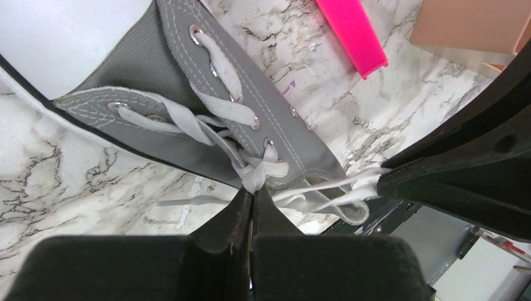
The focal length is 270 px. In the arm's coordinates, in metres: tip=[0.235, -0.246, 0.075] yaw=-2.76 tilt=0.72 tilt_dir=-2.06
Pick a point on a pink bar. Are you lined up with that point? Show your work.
Pink bar: pixel (344, 12)
Going straight down, the gripper lands at: (230, 167)
Gap right in the image ≈ 0.103 m
Gap up in the image ≈ 0.091 m
Image right, in the arm's axes = (cos(yaw), sin(yaw)) = (cos(-2.76), sin(-2.76)) = (-0.928, -0.372)
Image up, in the arm's axes = (-sin(yaw), cos(yaw)) = (0.372, -0.928)
Move = gap right × image right + gap up × image up = 0.103 × (-0.928, -0.372) + 0.091 × (0.372, -0.928) = (-0.062, -0.123) m
Goal = tip + move = (0.235, -0.246) + (-0.062, -0.123) = (0.173, -0.369) m
Distance to move = √((-0.062)² + (-0.123)²) = 0.138 m
Lined up (within 0.02 m)? 0.138 ≥ 0.02, so no
